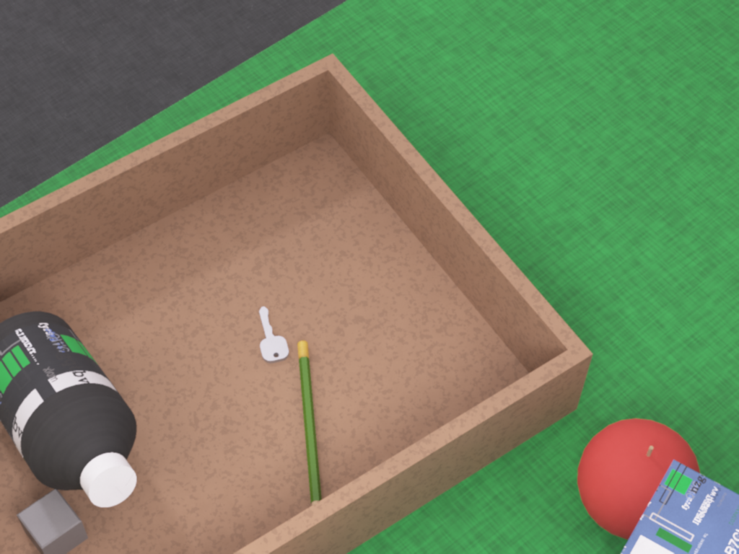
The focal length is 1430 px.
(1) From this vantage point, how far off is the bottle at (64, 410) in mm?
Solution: 850 millimetres.
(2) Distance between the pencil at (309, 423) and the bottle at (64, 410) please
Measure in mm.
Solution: 173 millimetres.
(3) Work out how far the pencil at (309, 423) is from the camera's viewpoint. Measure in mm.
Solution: 949 millimetres.
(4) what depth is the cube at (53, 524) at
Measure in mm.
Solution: 884 millimetres.
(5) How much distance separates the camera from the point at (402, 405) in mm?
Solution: 965 millimetres.
